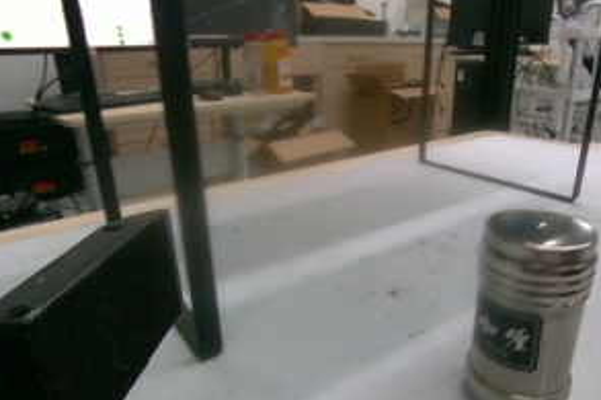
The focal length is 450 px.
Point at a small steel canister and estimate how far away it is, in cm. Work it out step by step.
Pixel: (536, 267)
Edges: (477, 310), (578, 326)
Apparent span = √((578 − 477)² + (326 − 310)²) = 102 px
Physical span ≈ 3.6 cm
Distance from the camera = focal length × physical span ÷ apparent span = 450 × 3.6 ÷ 102 = 15.9 cm
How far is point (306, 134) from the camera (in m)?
2.560
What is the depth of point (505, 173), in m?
0.519
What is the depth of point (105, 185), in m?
0.345
